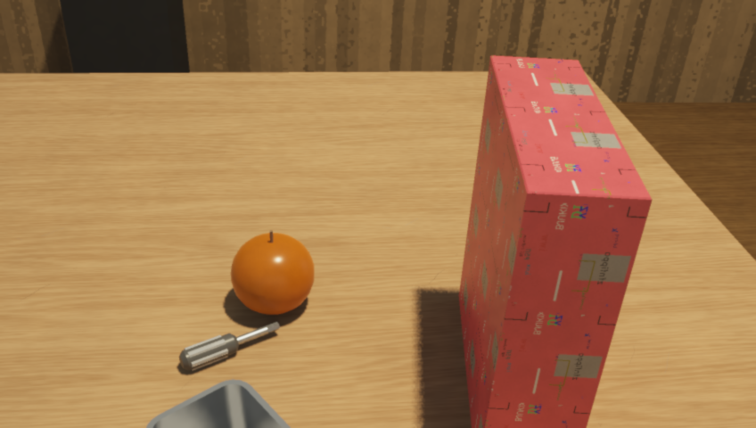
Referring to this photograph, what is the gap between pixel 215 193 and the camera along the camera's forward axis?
0.74 m

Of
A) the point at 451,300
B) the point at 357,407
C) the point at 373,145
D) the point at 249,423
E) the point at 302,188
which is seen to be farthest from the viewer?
the point at 373,145

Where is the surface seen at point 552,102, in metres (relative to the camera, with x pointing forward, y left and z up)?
(0.440, -0.104, 0.066)

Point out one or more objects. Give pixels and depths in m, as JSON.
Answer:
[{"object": "box", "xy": [545, 246], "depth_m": 0.369}]

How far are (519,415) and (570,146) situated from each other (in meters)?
0.16

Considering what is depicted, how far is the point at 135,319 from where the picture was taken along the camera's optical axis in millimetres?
576

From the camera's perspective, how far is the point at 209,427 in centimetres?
44.8

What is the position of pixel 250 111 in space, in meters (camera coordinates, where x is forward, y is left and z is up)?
(0.896, 0.154, 0.124)

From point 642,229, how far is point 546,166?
0.06m

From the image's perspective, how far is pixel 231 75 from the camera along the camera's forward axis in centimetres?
98.7

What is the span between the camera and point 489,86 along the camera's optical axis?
0.50m

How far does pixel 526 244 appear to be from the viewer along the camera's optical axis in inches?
14.53

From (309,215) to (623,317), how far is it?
0.981 feet

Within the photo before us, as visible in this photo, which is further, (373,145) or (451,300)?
(373,145)

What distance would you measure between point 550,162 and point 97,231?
1.494ft

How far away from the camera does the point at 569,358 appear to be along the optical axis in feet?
1.34

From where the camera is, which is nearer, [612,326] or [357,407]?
[612,326]

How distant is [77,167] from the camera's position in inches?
30.23
